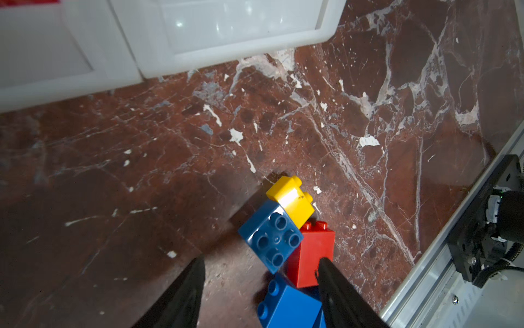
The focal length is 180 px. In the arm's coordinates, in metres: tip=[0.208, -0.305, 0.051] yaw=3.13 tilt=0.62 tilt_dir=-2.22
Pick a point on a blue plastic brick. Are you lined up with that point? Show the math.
Blue plastic brick: at (270, 233)
Where the gripper would land if lowered straight down: (247, 249)
Gap right in the picture ≈ 0.016 m
Gap up in the picture ≈ 0.007 m
Picture right, in the arm's axes = (cos(yaw), sin(yaw)) = (cos(3.13), sin(3.13)) = (-1.000, 0.012)
Picture up, in the arm's axes = (-sin(yaw), cos(yaw)) = (-0.012, -1.000)
Move = gap right × picture right + gap up × picture up = 0.016 × (-1.000, 0.012) + 0.007 × (-0.012, -1.000) = (-0.016, -0.007) m
New position = tip + move = (0.208, -0.305) + (-0.016, -0.007) = (0.192, -0.312) m
Distance to move = √((-0.016)² + (-0.007)²) = 0.017 m
Lined up (within 0.02 m)? 0.017 < 0.02, so yes
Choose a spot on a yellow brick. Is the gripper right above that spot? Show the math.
Yellow brick: at (284, 193)
Where the gripper would land if lowered straight down: (247, 249)
Gap right in the picture ≈ 0.029 m
Gap up in the picture ≈ 0.030 m
Picture right, in the arm's axes = (cos(yaw), sin(yaw)) = (cos(3.13), sin(3.13)) = (-1.000, 0.012)
Picture up, in the arm's axes = (-sin(yaw), cos(yaw)) = (-0.012, -1.000)
Move = gap right × picture right + gap up × picture up = 0.029 × (-1.000, 0.012) + 0.030 × (-0.012, -1.000) = (-0.029, -0.030) m
New position = tip + move = (0.208, -0.305) + (-0.029, -0.030) = (0.179, -0.335) m
Distance to move = √((-0.029)² + (-0.030)²) = 0.042 m
Lined up (within 0.02 m)? 0.042 ≥ 0.02, so no
